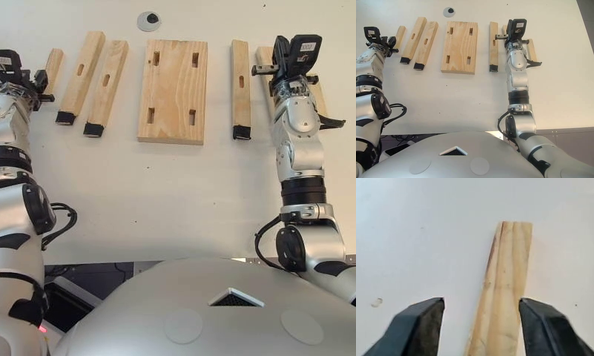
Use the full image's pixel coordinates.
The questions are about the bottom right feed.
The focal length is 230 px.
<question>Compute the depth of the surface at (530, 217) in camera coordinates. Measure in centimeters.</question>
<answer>around 17.8cm</answer>
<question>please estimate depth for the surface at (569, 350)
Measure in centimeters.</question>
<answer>around 6.0cm</answer>
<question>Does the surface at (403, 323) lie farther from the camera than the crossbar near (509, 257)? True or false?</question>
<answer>false</answer>
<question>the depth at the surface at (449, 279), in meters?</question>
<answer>around 0.150m</answer>
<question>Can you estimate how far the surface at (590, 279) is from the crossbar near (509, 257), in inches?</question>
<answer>around 2.0in</answer>
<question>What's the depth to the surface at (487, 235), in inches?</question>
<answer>around 6.8in</answer>
